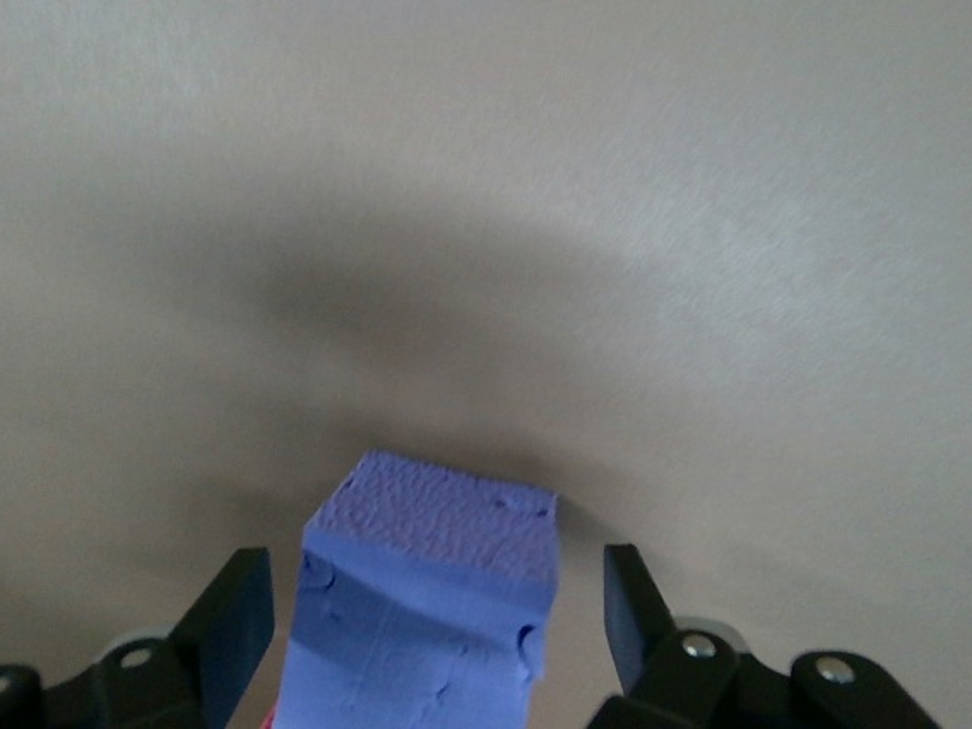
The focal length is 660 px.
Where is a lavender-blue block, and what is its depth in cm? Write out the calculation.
Pixel: (430, 562)
Endpoints: (299, 585), (544, 622)
Size in the image = sqrt((544 - 299)^2 + (622 - 585)^2) = 248 px
Physical size: about 5.6 cm
Distance from the camera = focal length * physical size / size in the image = 660 * 5.6 / 248 = 14.9 cm
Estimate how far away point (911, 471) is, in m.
0.189
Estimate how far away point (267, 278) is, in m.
0.203
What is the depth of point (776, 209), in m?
0.186
